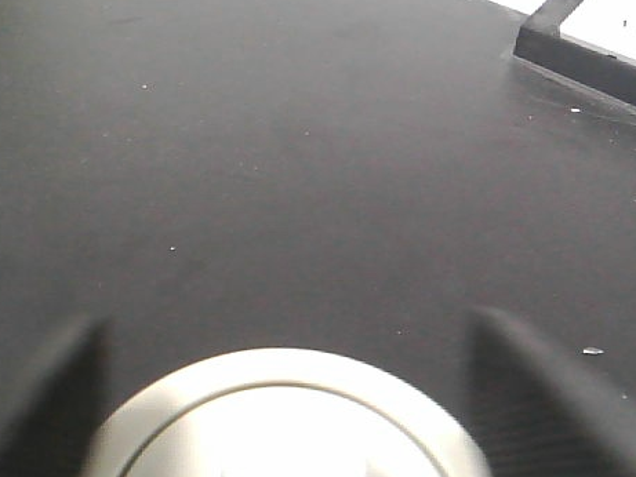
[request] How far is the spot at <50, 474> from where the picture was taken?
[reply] The camera is 11.0 cm from the spot at <50, 474>.
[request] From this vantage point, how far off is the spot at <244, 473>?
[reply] I'd estimate 10.2 cm.
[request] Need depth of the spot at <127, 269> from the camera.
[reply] 29.5 cm from the camera.
